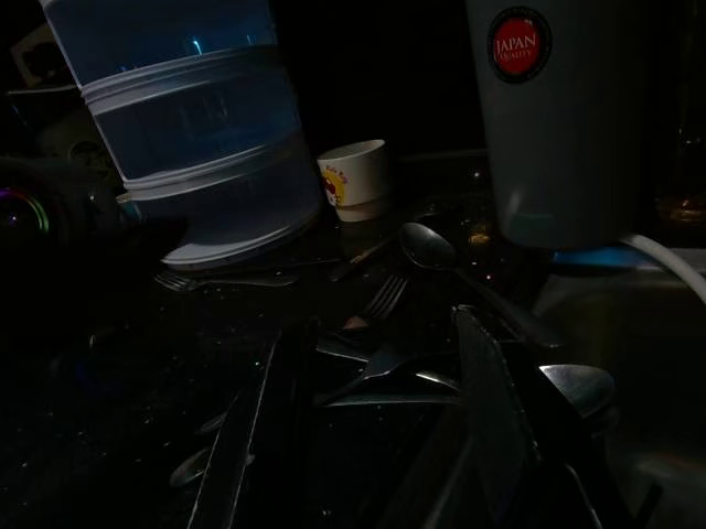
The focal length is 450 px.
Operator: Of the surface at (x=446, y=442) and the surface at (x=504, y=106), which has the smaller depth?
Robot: the surface at (x=446, y=442)
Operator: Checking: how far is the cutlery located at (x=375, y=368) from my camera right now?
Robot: about 10.5 in
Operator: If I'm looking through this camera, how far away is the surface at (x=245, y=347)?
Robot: about 13.4 in
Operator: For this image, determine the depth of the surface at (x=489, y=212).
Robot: about 18.0 in
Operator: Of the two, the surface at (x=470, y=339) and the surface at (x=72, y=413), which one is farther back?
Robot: the surface at (x=72, y=413)
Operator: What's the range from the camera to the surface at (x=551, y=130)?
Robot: about 12.4 in
